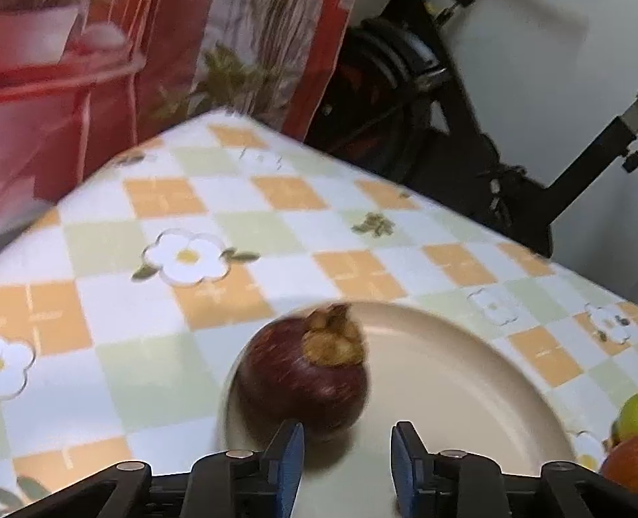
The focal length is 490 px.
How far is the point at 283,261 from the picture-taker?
0.34 metres

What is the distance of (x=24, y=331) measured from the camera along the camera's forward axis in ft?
0.76

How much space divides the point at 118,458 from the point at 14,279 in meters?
0.14

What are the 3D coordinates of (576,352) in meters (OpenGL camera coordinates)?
(0.216, -0.074, -0.373)

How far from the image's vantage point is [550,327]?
387 millimetres

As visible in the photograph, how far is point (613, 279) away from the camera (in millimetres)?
1213

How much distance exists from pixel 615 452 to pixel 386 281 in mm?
200

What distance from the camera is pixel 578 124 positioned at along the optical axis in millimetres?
1158

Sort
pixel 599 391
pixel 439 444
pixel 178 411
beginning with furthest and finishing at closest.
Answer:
pixel 599 391
pixel 439 444
pixel 178 411

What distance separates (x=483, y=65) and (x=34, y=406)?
4.503 feet

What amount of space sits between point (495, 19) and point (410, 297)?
118.4cm

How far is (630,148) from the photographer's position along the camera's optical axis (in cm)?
108.6

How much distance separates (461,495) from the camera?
82 millimetres

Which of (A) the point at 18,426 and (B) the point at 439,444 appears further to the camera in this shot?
(B) the point at 439,444

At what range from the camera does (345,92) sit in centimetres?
121.5

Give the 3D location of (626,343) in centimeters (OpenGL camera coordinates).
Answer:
(29.9, -7.6, -41.3)

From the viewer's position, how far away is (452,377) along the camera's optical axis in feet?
0.94

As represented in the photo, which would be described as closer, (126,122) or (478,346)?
(478,346)

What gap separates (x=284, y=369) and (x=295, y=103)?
3.242 feet

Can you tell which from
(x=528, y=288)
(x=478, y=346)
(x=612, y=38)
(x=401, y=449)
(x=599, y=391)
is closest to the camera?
(x=401, y=449)

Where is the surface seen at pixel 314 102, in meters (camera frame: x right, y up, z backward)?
(-0.014, 0.378, -1.158)

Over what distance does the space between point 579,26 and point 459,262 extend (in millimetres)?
1055
